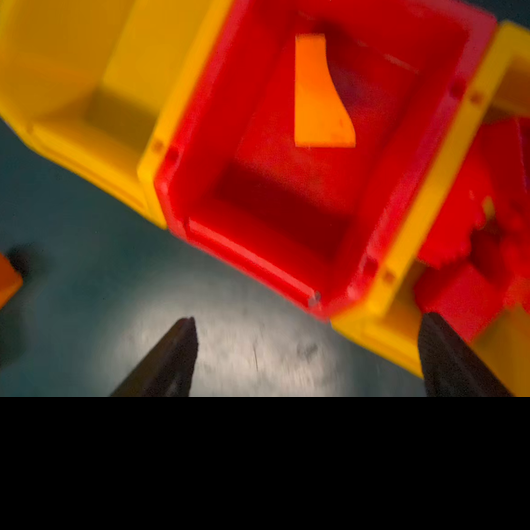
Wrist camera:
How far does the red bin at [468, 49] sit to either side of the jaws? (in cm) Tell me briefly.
Around 8.0 cm right.
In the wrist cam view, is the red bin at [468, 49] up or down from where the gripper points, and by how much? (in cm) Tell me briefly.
Looks like 6.7 cm up.
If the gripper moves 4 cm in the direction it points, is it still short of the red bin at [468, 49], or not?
Yes
